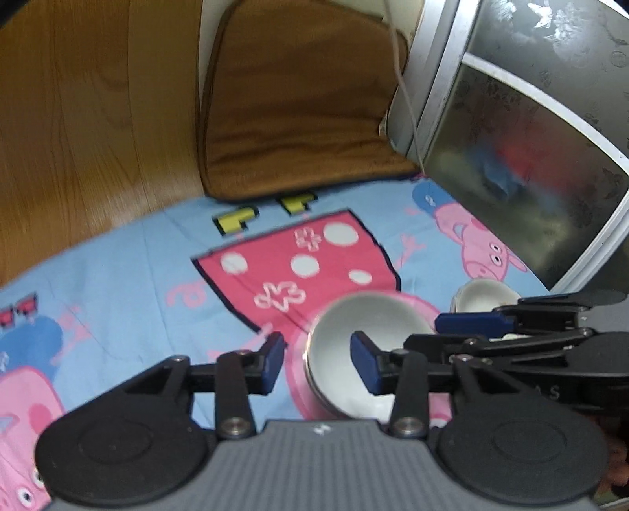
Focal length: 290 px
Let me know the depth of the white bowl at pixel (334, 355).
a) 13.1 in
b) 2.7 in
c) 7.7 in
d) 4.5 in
c)
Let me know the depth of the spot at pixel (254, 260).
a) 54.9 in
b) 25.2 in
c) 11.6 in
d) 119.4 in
c)
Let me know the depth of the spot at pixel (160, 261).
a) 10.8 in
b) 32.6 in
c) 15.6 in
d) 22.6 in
a)
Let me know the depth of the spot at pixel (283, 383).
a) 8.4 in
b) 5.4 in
a)
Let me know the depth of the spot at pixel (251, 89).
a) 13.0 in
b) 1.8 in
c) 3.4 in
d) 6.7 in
a)
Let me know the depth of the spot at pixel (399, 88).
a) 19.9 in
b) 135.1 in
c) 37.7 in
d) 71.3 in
a)
